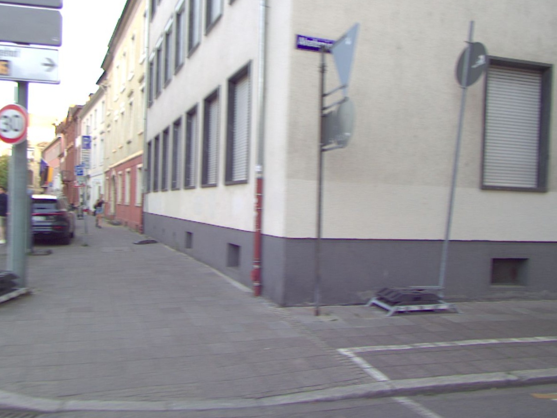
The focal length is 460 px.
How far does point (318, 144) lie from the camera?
623 centimetres

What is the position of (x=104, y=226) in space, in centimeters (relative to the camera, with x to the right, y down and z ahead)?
(-813, 80, 2062)

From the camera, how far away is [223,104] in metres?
9.19

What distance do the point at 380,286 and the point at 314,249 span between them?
1133 millimetres

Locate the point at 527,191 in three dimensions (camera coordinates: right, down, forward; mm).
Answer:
(4098, -282, 8006)

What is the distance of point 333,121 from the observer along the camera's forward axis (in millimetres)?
5939

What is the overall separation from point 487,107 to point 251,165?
401 centimetres

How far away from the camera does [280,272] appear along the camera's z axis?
6538 mm

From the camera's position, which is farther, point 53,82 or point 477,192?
point 477,192

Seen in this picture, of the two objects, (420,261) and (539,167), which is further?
(539,167)

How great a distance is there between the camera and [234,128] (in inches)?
353

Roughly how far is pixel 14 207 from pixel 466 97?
12.7 metres

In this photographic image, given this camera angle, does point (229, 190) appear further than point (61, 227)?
No

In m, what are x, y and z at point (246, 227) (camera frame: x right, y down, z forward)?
(-0.57, 0.31, 7.87)

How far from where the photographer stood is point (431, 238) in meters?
7.39

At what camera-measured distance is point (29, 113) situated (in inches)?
256

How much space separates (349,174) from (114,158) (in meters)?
24.0

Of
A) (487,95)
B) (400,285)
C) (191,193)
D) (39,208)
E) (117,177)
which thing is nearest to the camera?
(400,285)

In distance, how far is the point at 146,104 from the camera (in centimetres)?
1884

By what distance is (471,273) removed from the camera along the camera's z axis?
7683mm

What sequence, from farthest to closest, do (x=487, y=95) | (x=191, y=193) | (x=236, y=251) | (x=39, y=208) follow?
(x=39, y=208) > (x=191, y=193) > (x=236, y=251) > (x=487, y=95)

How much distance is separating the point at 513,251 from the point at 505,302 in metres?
1.35

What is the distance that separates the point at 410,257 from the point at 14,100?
6431 millimetres
